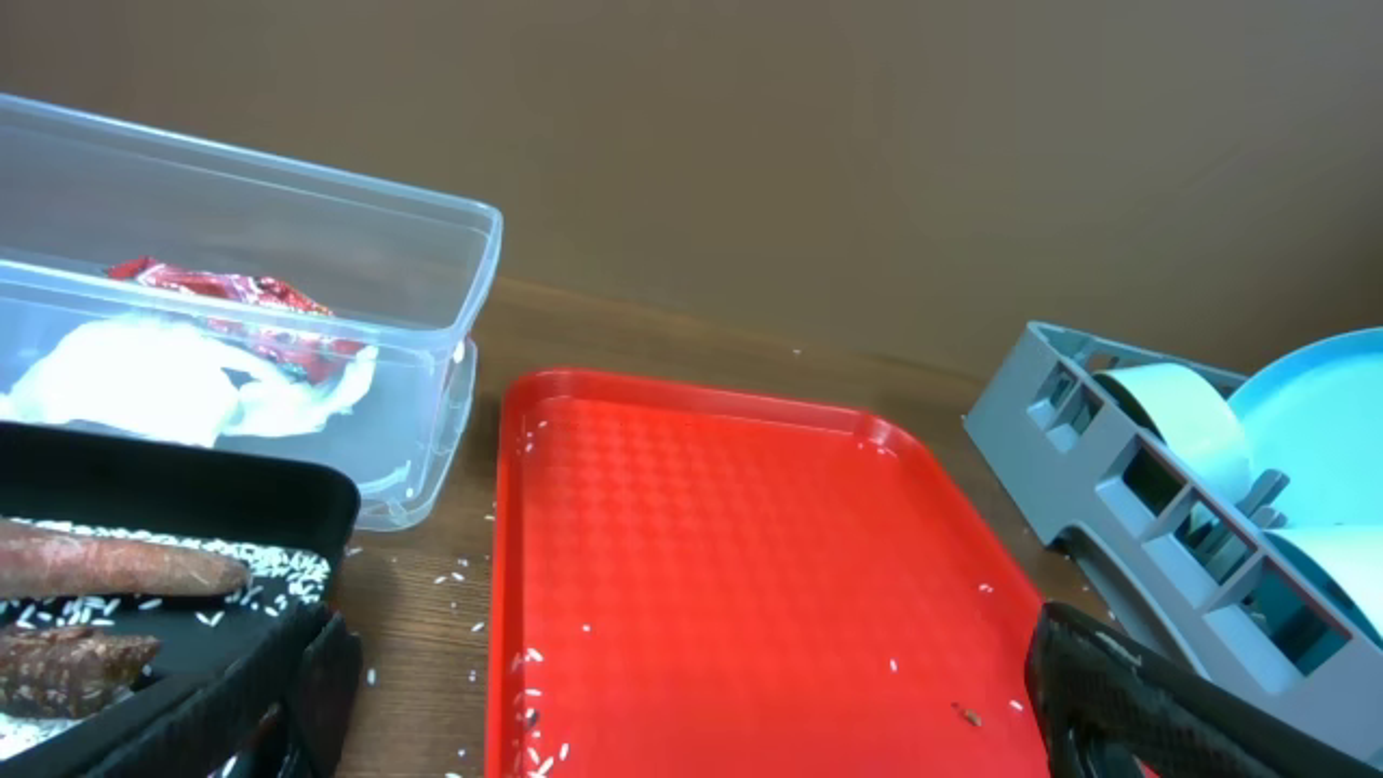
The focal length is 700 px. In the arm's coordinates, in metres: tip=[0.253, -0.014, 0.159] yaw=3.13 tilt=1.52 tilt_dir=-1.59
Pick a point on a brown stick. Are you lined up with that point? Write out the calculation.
Brown stick: at (55, 562)
Going straight down, the gripper lands: below the image
Gap right in the image ≈ -0.187 m
Gap up in the image ≈ 0.113 m
Image right, in the arm's axes = (cos(yaw), sin(yaw)) = (cos(3.13), sin(3.13)) = (-1.000, 0.012)
Image up, in the arm's axes = (-sin(yaw), cos(yaw)) = (-0.012, -1.000)
Move = gap right * image right + gap up * image up = -0.187 * (-1.000, 0.012) + 0.113 * (-0.012, -1.000) = (0.186, -0.115) m
New position = tip + move = (0.253, -0.014) + (0.186, -0.115) = (0.439, -0.129) m
Length of the move = sqrt(0.186^2 + (-0.115)^2) = 0.219 m
Lined up (within 0.02 m)? 0.219 >= 0.02, so no
